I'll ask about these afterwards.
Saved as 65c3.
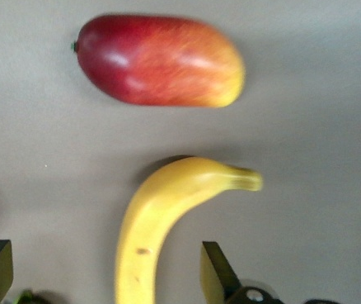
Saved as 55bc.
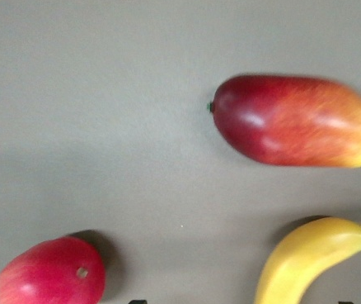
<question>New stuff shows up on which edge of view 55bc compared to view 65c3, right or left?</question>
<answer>Left.</answer>
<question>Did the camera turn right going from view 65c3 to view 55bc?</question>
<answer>No.</answer>
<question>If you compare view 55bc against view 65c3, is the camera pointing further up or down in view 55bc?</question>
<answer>Up.</answer>
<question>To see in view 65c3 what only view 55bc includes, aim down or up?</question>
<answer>Up.</answer>
